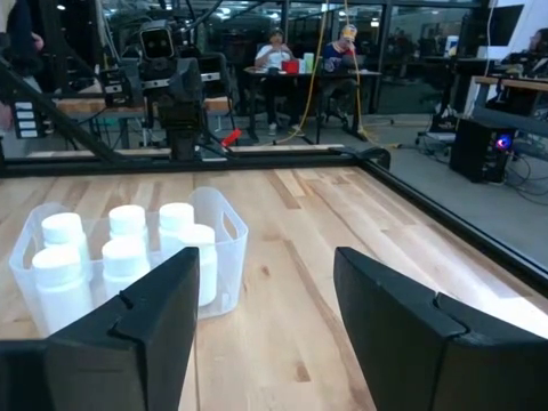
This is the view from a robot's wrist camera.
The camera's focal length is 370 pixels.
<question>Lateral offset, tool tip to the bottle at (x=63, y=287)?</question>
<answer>Close to 145mm left.</answer>
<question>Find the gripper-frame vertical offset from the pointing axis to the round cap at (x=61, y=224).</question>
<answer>Move the gripper 61mm down.</answer>
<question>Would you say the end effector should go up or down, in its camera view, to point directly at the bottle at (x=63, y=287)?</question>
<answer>Down, in its own frame.</answer>
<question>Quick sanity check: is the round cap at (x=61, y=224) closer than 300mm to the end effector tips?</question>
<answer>yes</answer>
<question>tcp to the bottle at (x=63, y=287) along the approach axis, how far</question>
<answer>Still 146mm.</answer>
